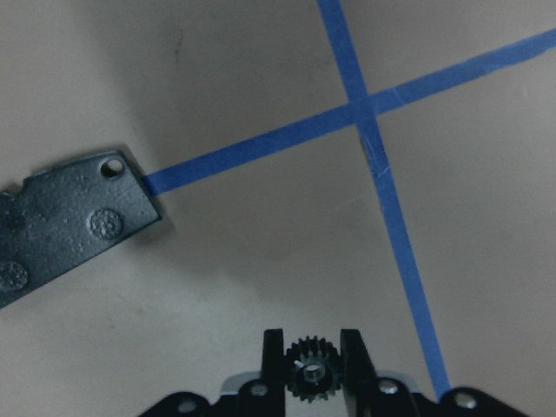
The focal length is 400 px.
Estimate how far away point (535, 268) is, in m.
0.223
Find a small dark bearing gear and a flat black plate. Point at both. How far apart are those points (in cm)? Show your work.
Small dark bearing gear: at (313, 382), depth ≈ 15.6 cm
Flat black plate: at (69, 222), depth ≈ 16.4 cm
Offset across the image ≈ 11.6 cm
Depth offset = 16.4 − 15.6 = 0.8 cm
Distance = √(offset across the image² + depth offset²) = √(11.6² + 0.8²) = 11.6 cm
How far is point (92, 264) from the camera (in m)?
0.180
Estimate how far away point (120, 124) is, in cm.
17.0
